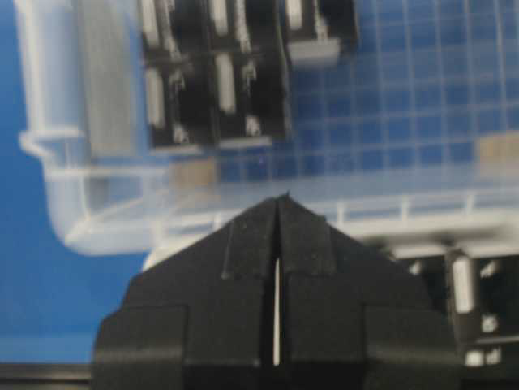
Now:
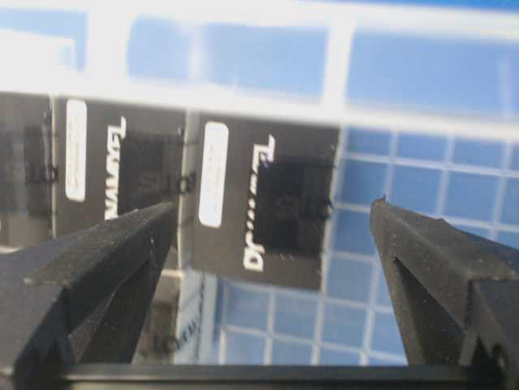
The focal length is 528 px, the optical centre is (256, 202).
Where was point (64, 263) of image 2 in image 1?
on the gripper
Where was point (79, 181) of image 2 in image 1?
[218, 12]
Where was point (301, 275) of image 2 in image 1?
[345, 34]
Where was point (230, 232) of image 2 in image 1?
[304, 21]
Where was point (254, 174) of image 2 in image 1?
out of view
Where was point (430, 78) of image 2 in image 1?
out of view
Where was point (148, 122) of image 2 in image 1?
out of view
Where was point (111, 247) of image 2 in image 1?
on the gripper
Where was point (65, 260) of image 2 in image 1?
on the gripper
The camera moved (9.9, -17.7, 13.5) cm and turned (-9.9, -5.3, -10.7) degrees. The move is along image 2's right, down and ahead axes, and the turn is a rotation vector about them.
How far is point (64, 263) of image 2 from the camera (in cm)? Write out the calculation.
Same point in image 1: it moves with the camera, so can't triangulate
Depth by eye ≈ 9.4 cm
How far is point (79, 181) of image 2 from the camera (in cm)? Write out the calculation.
Same point in image 1: (218, 12)
Lens distortion: small
Without the rotation = (218, 12) rotated by (9.9, 5.3, 10.7) degrees = (314, -98)
Disparity in y = -98 - 181 = -279 px
Pixels from centre = -98 - 202 = -300 px
Depth = (focal length · move down - pixels from centre · move ahead) / disparity = (528 · (-17.7) - (-300) · 13.5) / (-279) = (-9345.6 - (-4050)) / (-279) = -5295.6 / (-279) = 19.0 cm
